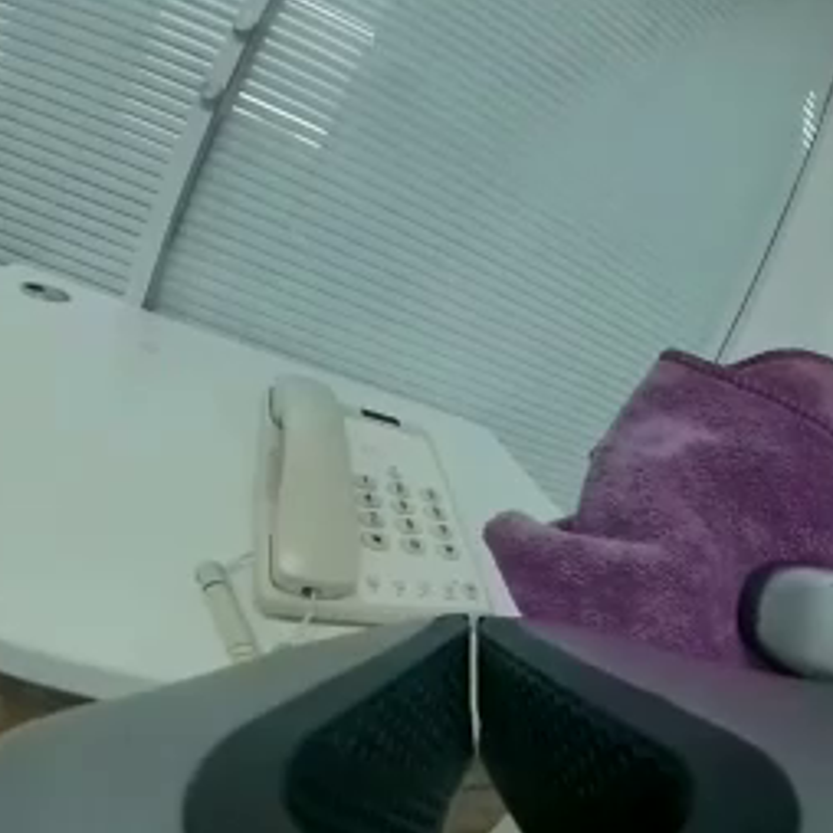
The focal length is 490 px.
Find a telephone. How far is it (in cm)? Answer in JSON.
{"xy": [362, 536], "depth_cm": 31.8}
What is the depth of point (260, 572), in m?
0.260
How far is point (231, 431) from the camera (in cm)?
45.2
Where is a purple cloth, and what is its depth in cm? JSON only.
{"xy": [755, 460], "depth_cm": 11.5}
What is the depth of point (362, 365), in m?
0.812
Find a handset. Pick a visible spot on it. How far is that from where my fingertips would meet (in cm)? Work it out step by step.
Where the fingertips would meet: at (513, 598), depth ≈ 11.0 cm
Handset: at (303, 480), depth ≈ 30.5 cm
Forward = object depth − fingertip depth = 30.5 − 11.0 = 19.5 cm
Right of the fingertips ≈ -12.2 cm
Down from the fingertips ≈ 1.7 cm
Straight-line distance = √(forward² + right² + down²) = √(19.5² + (-12.2)² + 1.7²) = 23.1 cm
